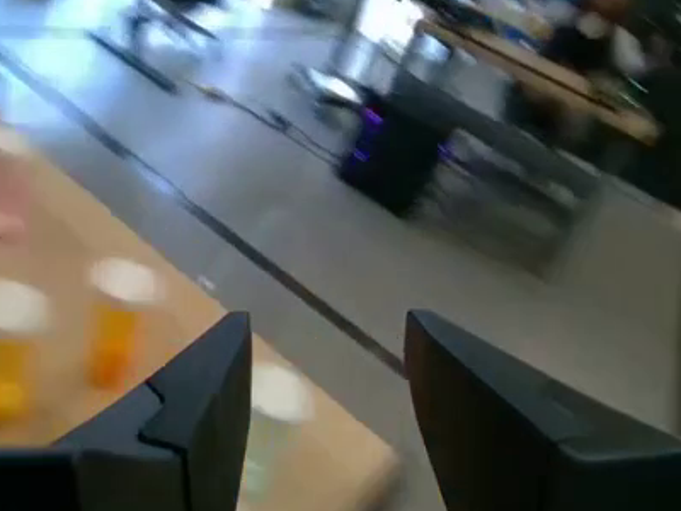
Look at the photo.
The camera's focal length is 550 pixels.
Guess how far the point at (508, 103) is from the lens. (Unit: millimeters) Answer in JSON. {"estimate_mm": 3151}
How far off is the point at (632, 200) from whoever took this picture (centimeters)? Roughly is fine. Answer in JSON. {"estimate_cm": 444}
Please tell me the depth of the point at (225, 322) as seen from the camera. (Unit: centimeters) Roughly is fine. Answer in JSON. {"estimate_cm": 10}
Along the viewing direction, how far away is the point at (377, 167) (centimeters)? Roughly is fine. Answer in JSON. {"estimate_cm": 292}
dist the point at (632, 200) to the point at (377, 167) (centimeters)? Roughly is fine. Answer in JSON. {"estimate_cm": 255}
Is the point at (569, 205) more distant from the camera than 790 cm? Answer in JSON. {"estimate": false}
